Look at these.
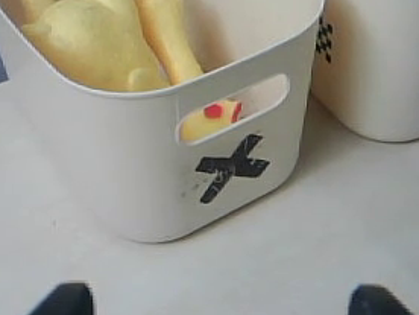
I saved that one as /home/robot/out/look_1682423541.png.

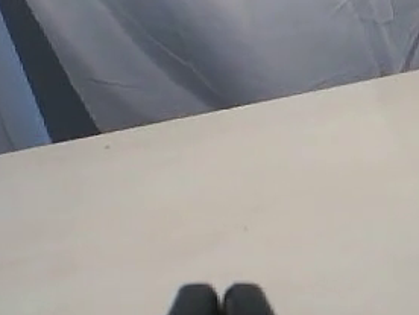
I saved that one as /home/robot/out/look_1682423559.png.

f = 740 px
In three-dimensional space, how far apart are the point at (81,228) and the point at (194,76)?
I'd say 40.5 cm.

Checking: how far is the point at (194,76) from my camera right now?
About 95.8 cm.

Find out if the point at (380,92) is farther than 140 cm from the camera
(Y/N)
N.

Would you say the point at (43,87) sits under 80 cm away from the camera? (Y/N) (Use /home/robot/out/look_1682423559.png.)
N.

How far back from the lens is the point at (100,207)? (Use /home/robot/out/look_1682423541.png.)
Close to 50.9 cm.

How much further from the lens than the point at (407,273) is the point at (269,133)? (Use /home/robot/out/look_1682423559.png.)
Around 20.7 cm deeper.

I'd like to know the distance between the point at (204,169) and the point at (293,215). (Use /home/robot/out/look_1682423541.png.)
About 9.4 cm.

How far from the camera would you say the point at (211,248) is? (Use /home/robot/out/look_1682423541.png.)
It's 51.4 cm away.

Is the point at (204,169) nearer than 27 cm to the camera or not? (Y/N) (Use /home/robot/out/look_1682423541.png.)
N.

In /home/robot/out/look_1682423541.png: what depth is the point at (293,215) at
Roughly 53.2 cm from the viewpoint.

